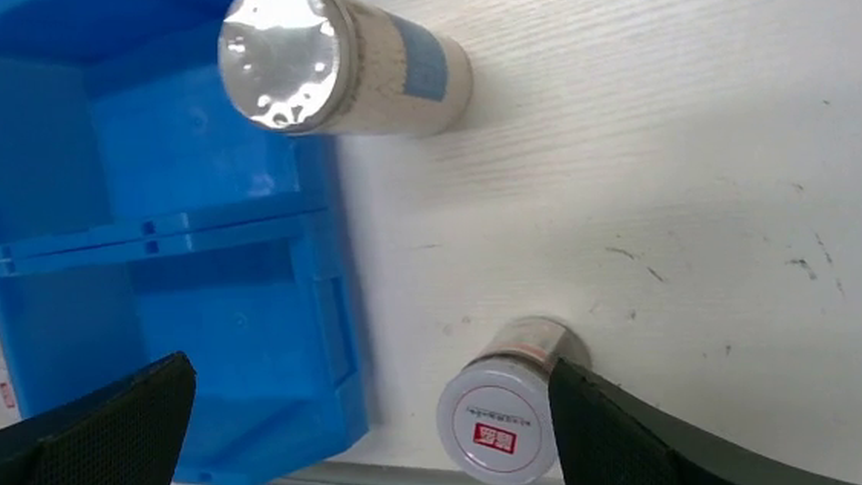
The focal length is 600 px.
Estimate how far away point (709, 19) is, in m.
0.290
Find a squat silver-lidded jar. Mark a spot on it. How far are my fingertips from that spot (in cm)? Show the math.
Where the fingertips would meet: pixel (369, 365), depth ≈ 14.9 cm
Squat silver-lidded jar: pixel (314, 60), depth ≈ 22.3 cm
Forward = object depth − fingertip depth = 22.3 − 14.9 = 7.4 cm
Right of the fingertips ≈ -2.4 cm
Down from the fingertips ≈ -10.5 cm
Total distance = √(forward² + right² + down²) = √(7.4² + (-2.4)² + (-10.5)²) = 13.1 cm
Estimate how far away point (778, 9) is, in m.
0.277
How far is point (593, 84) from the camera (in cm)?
31.9
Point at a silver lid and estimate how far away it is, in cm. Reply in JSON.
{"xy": [284, 43], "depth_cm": 22.5}
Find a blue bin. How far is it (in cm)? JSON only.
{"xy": [250, 297], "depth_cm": 45.3}
